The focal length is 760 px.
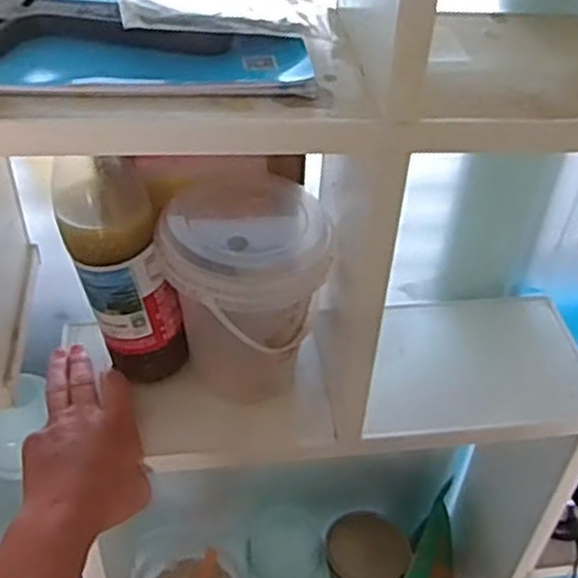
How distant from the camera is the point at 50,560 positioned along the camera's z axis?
1.506ft

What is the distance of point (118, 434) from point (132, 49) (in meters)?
0.266

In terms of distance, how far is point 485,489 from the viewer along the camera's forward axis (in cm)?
88.8

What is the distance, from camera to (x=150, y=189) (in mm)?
535

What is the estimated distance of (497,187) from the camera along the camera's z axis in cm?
64.1

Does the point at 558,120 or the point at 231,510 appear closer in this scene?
the point at 558,120

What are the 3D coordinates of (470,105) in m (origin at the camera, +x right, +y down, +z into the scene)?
(0.100, -0.100, 0.418)

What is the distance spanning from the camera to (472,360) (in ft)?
2.135

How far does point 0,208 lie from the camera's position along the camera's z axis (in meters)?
0.530

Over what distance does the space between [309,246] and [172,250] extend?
0.094 meters

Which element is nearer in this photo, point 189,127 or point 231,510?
point 189,127

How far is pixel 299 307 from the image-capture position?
0.540 metres

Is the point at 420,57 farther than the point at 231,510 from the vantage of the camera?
No

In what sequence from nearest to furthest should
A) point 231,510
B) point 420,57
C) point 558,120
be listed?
point 420,57 → point 558,120 → point 231,510

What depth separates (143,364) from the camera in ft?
1.962

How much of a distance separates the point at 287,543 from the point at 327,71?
22.12 inches

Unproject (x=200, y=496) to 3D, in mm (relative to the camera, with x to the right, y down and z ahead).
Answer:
(-107, 254, 912)

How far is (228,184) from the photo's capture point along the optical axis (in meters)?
0.550

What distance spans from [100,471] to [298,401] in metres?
0.164

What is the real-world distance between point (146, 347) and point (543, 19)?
1.205 ft

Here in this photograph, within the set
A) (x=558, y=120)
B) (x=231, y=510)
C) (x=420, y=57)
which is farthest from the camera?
(x=231, y=510)

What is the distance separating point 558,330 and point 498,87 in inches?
11.74

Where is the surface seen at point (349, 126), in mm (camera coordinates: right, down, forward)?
(33, -86, 407)
